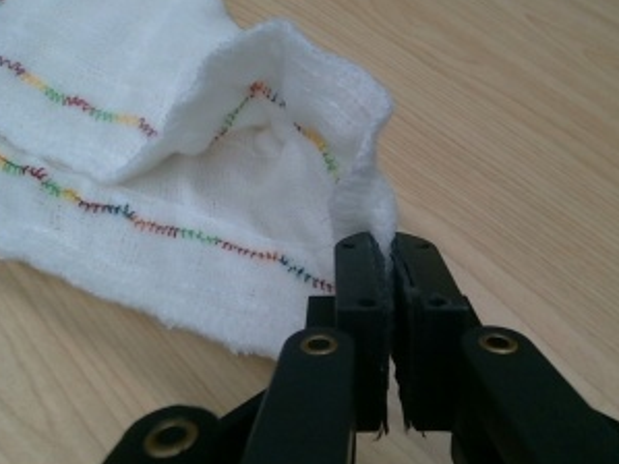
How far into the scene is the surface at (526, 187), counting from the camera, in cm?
18.5 cm
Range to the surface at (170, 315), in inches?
5.3 in
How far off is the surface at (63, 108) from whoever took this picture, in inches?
7.2 in
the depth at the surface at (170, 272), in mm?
146 mm
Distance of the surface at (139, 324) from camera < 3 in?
no
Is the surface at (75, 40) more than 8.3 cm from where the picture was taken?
yes
